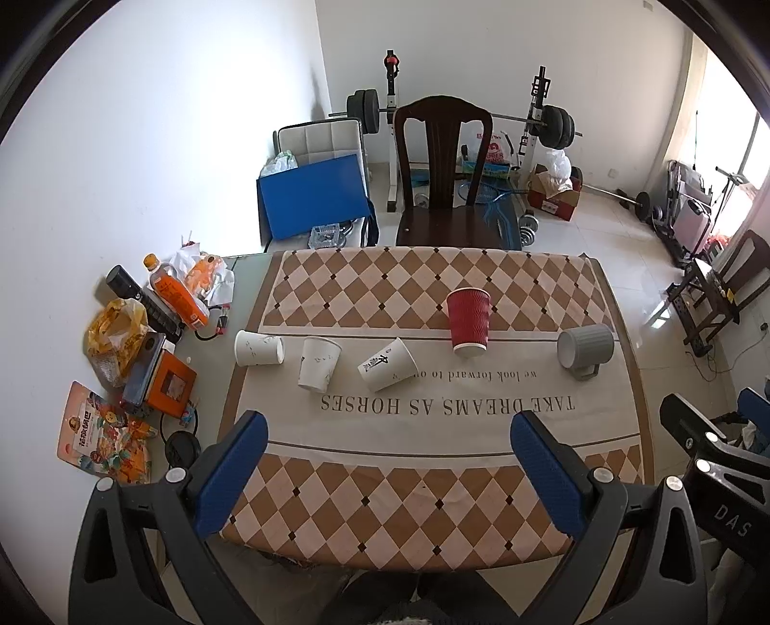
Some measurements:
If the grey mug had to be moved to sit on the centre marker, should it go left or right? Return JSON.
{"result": "left"}
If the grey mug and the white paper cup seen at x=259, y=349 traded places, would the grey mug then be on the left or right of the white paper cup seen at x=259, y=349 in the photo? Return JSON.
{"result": "left"}
